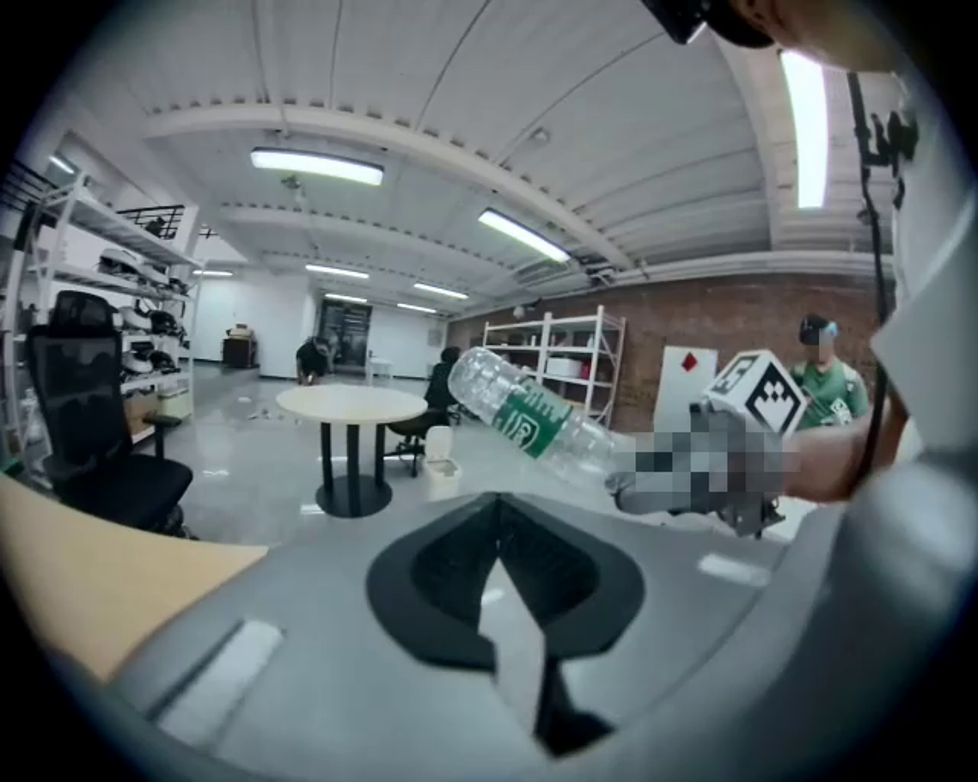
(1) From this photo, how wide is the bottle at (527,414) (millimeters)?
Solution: 53
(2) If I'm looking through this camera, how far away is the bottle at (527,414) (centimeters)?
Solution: 18.1
